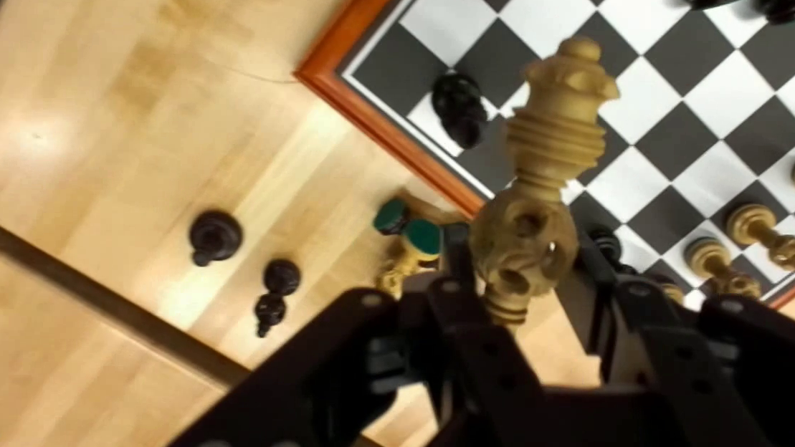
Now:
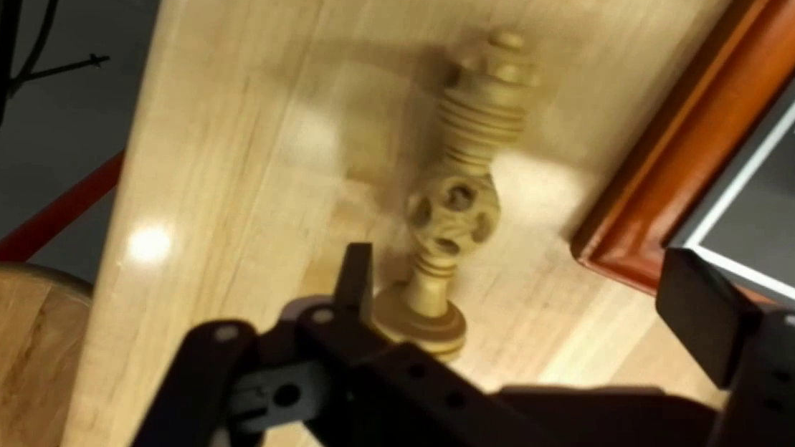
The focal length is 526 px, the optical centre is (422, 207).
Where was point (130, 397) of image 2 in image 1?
[4, 113]
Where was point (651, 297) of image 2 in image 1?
[340, 119]
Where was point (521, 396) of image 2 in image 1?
on the gripper
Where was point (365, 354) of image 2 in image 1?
on the gripper
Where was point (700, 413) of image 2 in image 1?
on the gripper
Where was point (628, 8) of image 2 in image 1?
out of view
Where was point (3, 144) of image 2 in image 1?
out of view
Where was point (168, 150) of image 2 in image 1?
out of view
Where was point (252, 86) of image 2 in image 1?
out of view
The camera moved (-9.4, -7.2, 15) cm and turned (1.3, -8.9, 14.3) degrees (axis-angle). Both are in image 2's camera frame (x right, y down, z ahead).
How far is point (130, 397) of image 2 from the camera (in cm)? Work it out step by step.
Same point in image 1: (4, 113)
Lens distortion: small
With the camera's turn undone = (4, 113) rotated by (-1.3, 8.9, -14.3) degrees = (116, 220)
Parallax in y = 220 - 397 = -177 px
Pixels from centre = 220 - 207 = 13 px
Depth = (focal length * move down - pixels from centre * move ahead) / parallax = (526 * (-7.2) - 13 * 15) / (-177) = (-3787.2 - 195) / (-177) = -3982.2 / (-177) = 22.5 cm
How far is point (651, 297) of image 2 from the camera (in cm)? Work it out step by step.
Same point in image 1: (340, 119)
Lens distortion: small
With the camera's turn undone = (340, 119) rotated by (-1.3, 8.9, -14.3) degrees = (404, 145)
Parallax in x = 404 - 651 = -247 px
Pixels from centre = 404 - 422 = -18 px
Depth = (focal length * move right - pixels from centre * move ahead) / parallax = (526 * (-9.4) - (-18) * 15) / (-247) = (-4944.4 - (-270)) / (-247) = -4674.4 / (-247) = 18.9 cm
